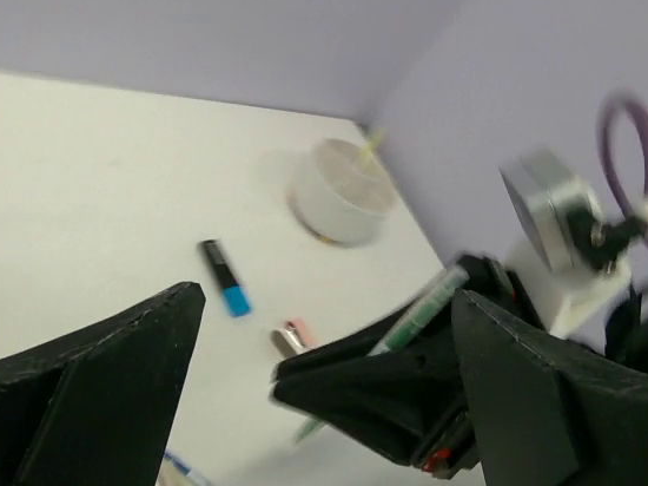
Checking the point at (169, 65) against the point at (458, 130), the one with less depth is the point at (169, 65).
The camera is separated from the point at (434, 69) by 88.6 centimeters.
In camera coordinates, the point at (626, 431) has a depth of 5.6 centimeters.
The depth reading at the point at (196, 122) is 72.3 centimeters.
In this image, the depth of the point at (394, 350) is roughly 23.7 centimeters.
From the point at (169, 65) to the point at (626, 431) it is 73.9 centimeters.
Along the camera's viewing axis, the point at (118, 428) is 10.0 centimeters out.
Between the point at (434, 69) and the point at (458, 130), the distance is 13.5 centimeters.
